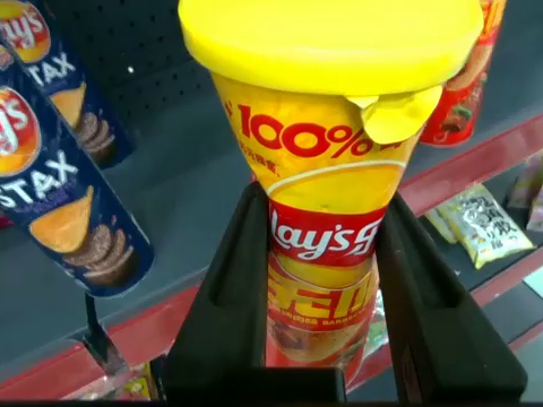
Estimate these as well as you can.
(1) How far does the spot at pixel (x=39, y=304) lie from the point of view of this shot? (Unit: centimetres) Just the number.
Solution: 32.2
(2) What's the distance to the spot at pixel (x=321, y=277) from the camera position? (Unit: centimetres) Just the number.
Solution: 11.1
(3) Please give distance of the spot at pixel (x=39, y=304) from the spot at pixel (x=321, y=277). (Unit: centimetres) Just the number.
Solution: 30.7
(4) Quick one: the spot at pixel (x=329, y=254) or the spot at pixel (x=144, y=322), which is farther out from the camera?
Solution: spot at pixel (x=144, y=322)
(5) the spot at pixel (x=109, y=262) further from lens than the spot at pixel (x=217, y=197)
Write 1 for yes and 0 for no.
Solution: 0
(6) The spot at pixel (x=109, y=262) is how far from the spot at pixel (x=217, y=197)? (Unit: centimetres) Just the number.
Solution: 12.1
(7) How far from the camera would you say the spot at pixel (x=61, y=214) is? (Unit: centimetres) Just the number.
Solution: 24.1
